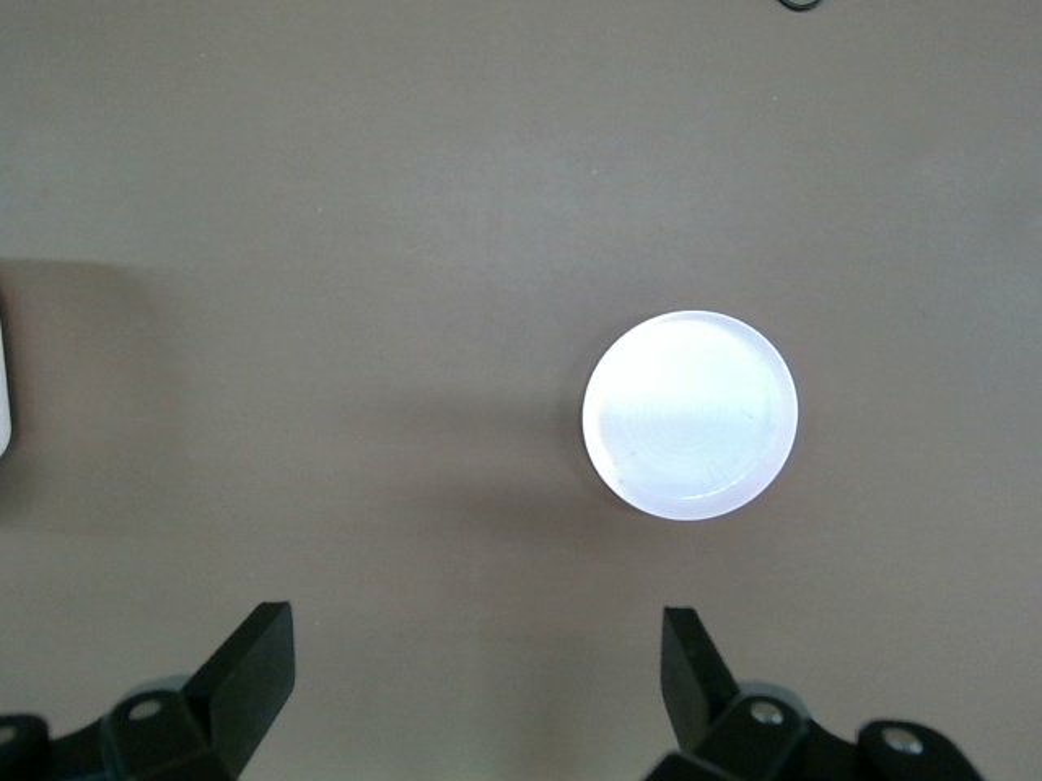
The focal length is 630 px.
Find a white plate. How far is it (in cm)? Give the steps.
Pixel: (689, 405)
Edges: (583, 415), (796, 415)
Size in pixels = 796 − 583 = 213 px
Actual size ≈ 18.5 cm
Distance from the camera = focal length × actual size ÷ size in pixels = 630 × 18.5 ÷ 213 = 54.7 cm
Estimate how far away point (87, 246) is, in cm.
56.2
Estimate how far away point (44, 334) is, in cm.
57.5
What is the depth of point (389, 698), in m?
0.62
